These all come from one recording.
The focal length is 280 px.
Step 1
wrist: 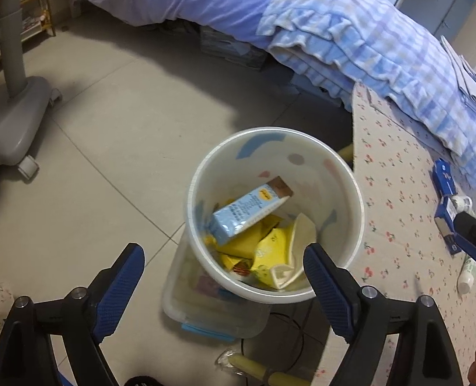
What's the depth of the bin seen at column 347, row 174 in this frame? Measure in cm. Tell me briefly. About 23.4 centimetres.
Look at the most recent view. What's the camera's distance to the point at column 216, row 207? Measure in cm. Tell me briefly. Somewhere near 33.3 centimetres.
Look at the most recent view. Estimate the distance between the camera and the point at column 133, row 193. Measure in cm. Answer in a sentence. It's roughly 49.9 centimetres from the lens.
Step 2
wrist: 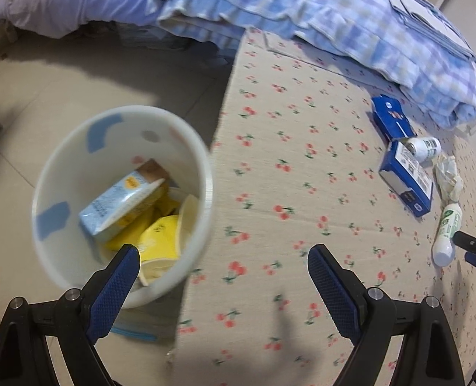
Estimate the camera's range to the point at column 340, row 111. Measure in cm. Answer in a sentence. The camera is 26.7 centimetres from the point at column 340, row 111.
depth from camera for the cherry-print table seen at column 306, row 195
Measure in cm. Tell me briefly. Looks like 20.5 centimetres.
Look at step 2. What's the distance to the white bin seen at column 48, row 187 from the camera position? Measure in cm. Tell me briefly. Around 17.5 centimetres.
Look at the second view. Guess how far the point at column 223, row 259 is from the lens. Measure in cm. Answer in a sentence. The point at column 223, row 259 sits about 16.7 centimetres away.
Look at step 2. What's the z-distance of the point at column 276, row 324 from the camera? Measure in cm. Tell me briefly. About 15.4 centimetres.
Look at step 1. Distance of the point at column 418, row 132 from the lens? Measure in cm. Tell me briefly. Depth: 35.8 centimetres.
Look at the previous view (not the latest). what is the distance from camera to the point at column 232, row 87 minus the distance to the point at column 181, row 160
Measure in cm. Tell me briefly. 16.2 centimetres.
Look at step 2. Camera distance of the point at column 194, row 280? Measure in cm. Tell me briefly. Approximately 15.6 centimetres.
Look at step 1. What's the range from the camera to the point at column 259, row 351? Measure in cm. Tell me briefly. Somewhere near 41.6 centimetres.
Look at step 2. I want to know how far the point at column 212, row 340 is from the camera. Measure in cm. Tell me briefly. 14.1 centimetres or so.
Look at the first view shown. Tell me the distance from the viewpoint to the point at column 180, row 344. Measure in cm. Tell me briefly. Approximately 38.7 centimetres.
